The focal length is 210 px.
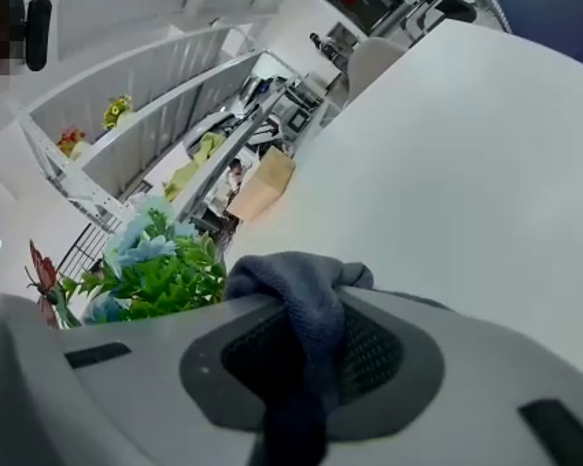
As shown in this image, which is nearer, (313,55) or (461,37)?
(461,37)

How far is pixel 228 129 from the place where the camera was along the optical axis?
114.3 centimetres

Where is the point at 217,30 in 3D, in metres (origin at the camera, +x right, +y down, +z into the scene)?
(-0.742, -1.748, 1.275)

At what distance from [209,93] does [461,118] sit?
1.727m

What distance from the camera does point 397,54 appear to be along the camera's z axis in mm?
617

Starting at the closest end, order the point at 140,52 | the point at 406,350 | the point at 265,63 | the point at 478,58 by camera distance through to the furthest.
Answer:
the point at 406,350 → the point at 478,58 → the point at 140,52 → the point at 265,63

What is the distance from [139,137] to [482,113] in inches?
52.96

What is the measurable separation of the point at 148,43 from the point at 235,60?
141.8 cm

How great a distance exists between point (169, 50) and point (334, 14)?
184.20 inches

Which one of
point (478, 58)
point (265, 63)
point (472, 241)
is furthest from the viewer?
point (265, 63)

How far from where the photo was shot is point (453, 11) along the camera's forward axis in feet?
2.078

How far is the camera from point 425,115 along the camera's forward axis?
17.0 centimetres

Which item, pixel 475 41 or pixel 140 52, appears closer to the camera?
pixel 475 41

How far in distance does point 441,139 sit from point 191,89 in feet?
4.750

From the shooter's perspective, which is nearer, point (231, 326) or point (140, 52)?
point (231, 326)

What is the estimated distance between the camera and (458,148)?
0.120 metres

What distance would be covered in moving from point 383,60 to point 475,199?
3.347ft

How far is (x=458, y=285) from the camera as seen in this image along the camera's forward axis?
0.091 meters

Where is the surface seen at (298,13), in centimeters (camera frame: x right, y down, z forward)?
(-0.2, -513.8, 320.4)

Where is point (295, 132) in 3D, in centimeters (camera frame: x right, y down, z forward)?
(2.5, -94.1, 179.0)

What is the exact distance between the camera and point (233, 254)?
613 mm

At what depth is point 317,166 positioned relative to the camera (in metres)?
0.386

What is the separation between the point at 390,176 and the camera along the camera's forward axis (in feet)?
0.607
